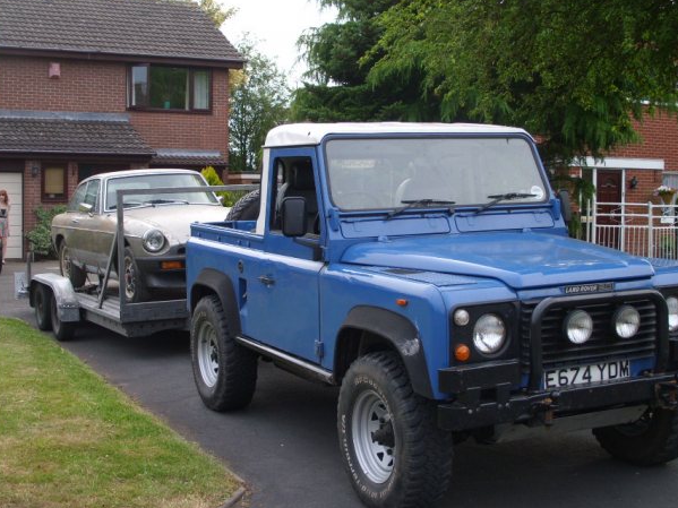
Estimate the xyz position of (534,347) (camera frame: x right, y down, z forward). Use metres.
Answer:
(0.99, 0.48, 4.90)

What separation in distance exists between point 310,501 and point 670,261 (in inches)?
102

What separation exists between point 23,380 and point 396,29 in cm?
728

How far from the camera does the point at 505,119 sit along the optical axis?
17743 millimetres

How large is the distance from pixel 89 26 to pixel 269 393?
839 inches

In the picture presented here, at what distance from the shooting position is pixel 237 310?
23.9 feet

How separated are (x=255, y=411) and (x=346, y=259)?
239cm

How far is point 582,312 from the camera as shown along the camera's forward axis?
508 centimetres

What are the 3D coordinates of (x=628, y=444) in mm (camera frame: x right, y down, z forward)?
(1856, 1218, 6194)

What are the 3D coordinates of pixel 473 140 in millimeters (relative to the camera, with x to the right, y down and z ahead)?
(935, -786, 6659)

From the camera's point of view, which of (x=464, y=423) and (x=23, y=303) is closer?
(x=464, y=423)

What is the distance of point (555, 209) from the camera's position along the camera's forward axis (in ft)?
22.1

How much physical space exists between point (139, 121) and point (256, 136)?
2500cm

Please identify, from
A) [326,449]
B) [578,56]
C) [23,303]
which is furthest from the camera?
[23,303]

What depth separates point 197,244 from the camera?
8052mm

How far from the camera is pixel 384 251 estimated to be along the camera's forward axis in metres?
5.82

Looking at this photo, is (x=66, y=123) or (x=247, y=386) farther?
(x=66, y=123)

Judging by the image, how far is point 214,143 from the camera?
27829 millimetres

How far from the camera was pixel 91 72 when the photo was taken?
86.5 ft

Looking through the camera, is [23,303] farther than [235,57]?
No

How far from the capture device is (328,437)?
7.12m

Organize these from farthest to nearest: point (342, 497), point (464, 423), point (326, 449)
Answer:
point (326, 449)
point (342, 497)
point (464, 423)

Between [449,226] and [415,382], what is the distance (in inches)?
66.4
